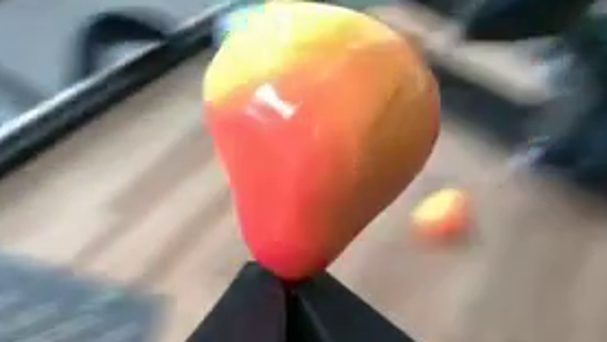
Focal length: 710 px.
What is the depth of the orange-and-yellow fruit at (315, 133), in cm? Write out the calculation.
Actual size ≈ 3.2 cm
Opposite edges: (224, 42), (387, 205)
Apparent size = sqrt((387 - 224)^2 + (205 - 42)^2) = 231 px
Depth = focal length * actual size / apparent size = 710 * 3.2 / 231 = 9.8 cm
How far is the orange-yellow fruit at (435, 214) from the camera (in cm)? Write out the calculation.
Actual size ≈ 4.4 cm
Opposite edges: (413, 214), (470, 214)
Apparent size = 470 - 413 = 57 px
Depth = focal length * actual size / apparent size = 710 * 4.4 / 57 = 54.8 cm
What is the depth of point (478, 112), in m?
0.69
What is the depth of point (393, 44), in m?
0.10
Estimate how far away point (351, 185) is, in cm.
9.2
